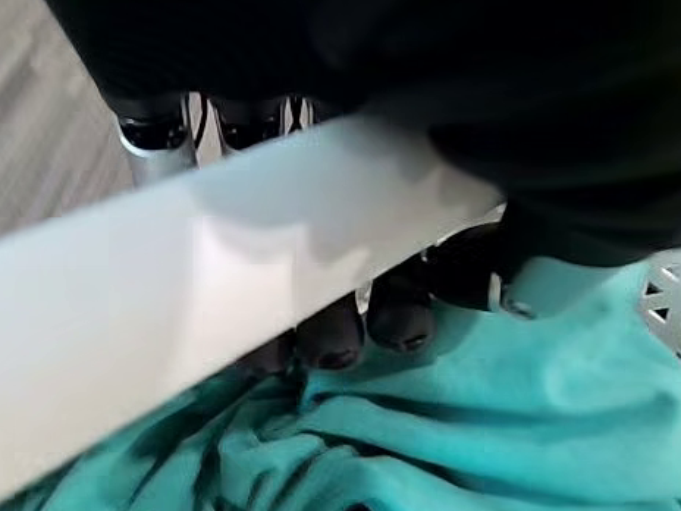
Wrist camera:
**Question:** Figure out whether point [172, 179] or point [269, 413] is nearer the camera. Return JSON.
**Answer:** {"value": "point [172, 179]"}

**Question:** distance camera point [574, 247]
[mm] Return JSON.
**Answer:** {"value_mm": 82}

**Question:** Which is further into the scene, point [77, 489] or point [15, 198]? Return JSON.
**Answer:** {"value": "point [15, 198]"}

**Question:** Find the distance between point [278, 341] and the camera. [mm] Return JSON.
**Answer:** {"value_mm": 100}

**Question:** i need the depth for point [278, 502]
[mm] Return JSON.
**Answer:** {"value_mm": 110}

